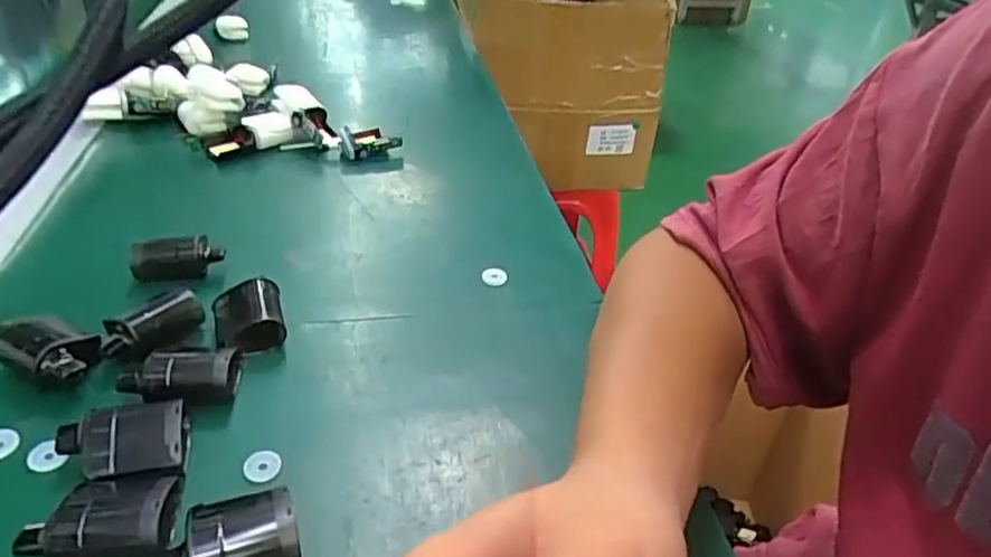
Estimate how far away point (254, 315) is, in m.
0.385
